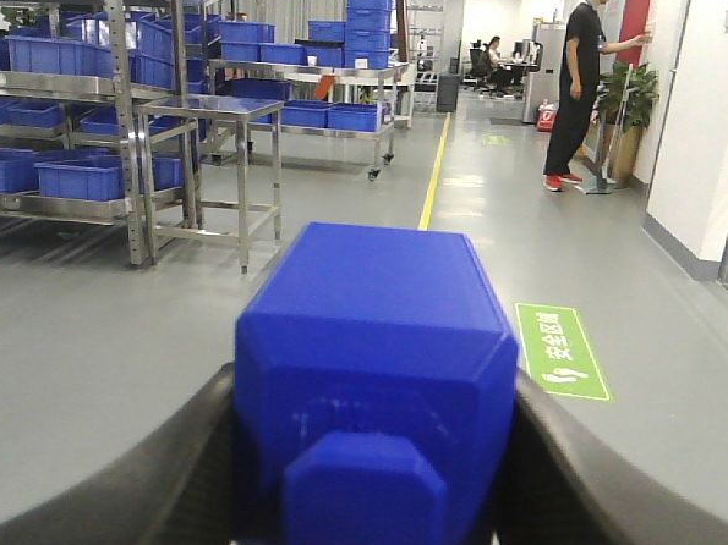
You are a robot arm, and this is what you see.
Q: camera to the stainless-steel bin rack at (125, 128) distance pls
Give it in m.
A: ~2.665 meters.
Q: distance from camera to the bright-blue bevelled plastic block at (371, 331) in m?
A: ~0.094 meters.
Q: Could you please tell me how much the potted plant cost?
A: I'm afraid I can't tell the plant's price from a photo.
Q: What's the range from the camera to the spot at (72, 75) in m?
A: ~2.548 meters.
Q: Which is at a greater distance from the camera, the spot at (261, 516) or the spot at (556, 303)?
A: The spot at (556, 303).
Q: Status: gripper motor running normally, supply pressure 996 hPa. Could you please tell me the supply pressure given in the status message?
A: The reported supply pressure is 996 hPa.
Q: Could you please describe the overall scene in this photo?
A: This looks like an indoor workshop or storage area with a smooth grey floor, metal shelving filled with blue bins, and a yellow line running along the floor. A bright-blue bevelled object fills the near foreground, and a green floor sign lies beyond it. In the background, one person in dark clothes stands by the right-hand wall while another sits farther back.
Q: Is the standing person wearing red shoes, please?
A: Yes, the standing person is wearing red shoes.
